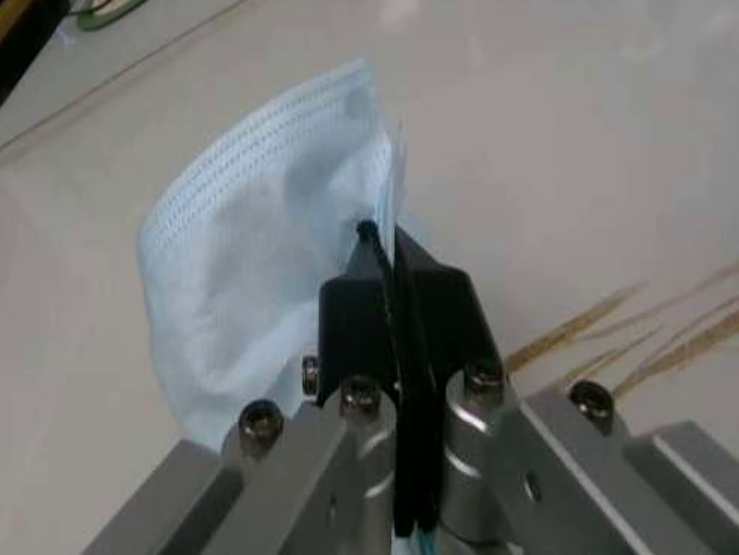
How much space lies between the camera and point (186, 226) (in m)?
0.13

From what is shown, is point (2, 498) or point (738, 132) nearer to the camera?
point (738, 132)

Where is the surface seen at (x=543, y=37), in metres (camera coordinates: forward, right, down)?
(0.211, 0.074, -0.077)

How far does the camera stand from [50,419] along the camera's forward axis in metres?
0.21

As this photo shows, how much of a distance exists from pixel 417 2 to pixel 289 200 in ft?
0.55

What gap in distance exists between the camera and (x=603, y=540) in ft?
0.22

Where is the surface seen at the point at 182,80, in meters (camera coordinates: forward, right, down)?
(0.339, -0.135, -0.106)

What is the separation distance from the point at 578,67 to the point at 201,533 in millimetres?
186

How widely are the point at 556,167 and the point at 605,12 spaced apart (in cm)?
6.7

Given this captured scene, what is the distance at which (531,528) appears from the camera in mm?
82

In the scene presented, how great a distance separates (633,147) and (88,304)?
0.25 metres

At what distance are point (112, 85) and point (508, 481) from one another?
417 mm

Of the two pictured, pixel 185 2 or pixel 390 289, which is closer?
pixel 390 289

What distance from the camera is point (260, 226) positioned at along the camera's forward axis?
13.6cm

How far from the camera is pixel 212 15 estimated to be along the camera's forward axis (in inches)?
14.92

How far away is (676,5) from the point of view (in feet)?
0.63

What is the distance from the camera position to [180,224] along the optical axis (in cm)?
13.3

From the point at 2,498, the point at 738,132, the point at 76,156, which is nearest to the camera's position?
the point at 738,132

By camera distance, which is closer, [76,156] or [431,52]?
[431,52]

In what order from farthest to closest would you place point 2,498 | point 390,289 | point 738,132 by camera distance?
point 2,498 → point 738,132 → point 390,289

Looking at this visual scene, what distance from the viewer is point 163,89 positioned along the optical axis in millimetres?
345

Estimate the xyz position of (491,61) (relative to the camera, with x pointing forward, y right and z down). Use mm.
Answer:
(217, 53, -72)

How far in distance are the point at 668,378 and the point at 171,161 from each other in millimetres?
262
